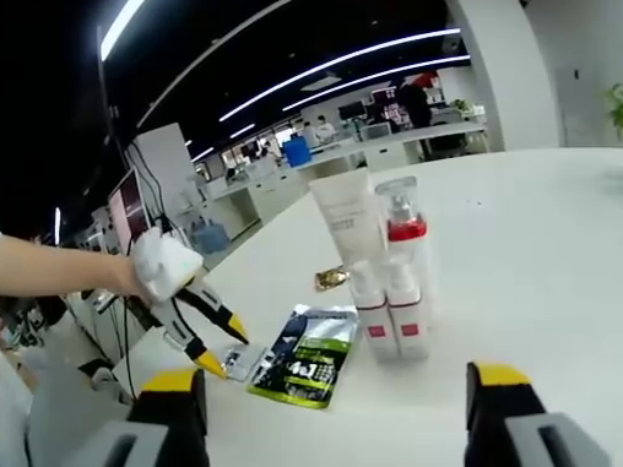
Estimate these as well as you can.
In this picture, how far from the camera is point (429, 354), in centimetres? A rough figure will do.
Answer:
About 22 centimetres from the camera.
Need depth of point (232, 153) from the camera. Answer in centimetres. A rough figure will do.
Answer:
It's about 557 centimetres away.
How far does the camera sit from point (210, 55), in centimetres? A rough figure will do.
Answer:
274 centimetres, roughly.
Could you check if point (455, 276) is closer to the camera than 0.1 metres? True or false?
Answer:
False.
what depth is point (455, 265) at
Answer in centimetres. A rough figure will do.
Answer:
Approximately 33 centimetres.
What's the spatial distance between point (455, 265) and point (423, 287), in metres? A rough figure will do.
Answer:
Estimated: 0.15 metres.
